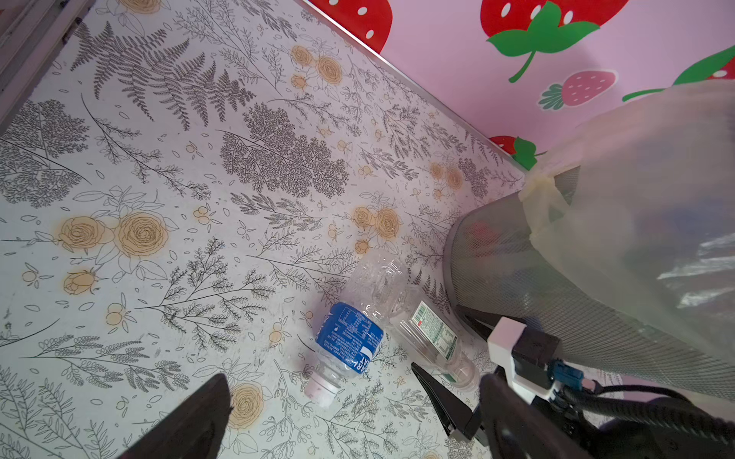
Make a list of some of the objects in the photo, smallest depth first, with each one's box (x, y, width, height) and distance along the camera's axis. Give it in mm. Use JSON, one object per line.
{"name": "clear plastic bottle", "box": [305, 250, 103, 157], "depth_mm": 254}
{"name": "clear plastic bottle", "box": [389, 285, 90, 106], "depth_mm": 300}
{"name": "mesh trash bin", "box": [443, 168, 292, 232], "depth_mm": 330}

